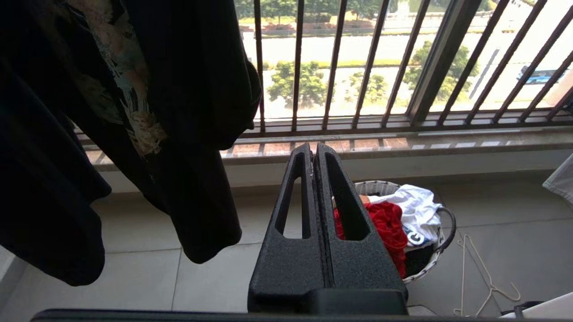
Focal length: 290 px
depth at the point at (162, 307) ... 108 cm
